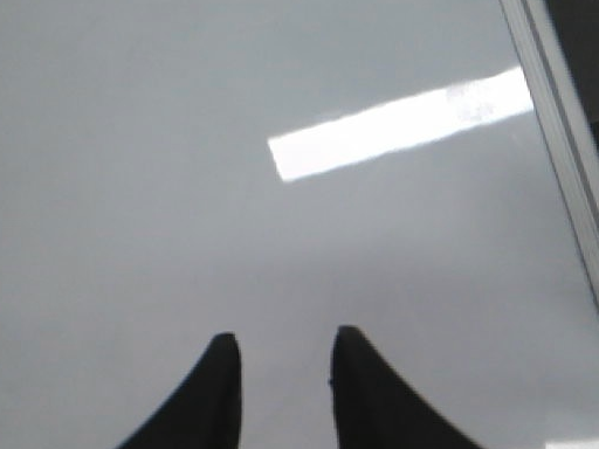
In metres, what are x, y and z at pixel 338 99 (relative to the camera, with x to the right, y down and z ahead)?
(0.022, -0.069, 0.319)

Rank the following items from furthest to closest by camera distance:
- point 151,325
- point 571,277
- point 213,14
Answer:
1. point 213,14
2. point 151,325
3. point 571,277

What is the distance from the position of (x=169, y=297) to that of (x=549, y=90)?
22.3 centimetres

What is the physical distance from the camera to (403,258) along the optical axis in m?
0.287

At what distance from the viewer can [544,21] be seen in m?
0.295

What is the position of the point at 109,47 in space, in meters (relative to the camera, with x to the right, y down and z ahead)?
(-0.123, -0.115, 0.369)

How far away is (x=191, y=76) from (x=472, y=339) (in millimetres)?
219

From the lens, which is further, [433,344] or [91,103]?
[91,103]

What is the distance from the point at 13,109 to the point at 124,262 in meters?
0.140

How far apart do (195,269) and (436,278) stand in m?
0.129

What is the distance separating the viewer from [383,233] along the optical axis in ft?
0.963

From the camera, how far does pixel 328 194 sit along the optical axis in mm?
306

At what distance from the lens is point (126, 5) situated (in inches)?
14.76

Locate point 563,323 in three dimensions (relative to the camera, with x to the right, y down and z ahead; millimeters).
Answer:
(117, 44, 259)

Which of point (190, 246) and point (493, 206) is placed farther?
point (190, 246)

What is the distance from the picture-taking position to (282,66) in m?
0.333

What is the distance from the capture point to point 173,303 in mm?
315

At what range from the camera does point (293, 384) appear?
28.9 centimetres

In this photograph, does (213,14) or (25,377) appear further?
(213,14)

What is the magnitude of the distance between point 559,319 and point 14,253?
0.303m

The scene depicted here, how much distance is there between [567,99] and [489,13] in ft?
0.213

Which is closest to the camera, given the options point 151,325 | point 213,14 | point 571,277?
point 571,277

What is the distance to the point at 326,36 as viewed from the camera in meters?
0.330
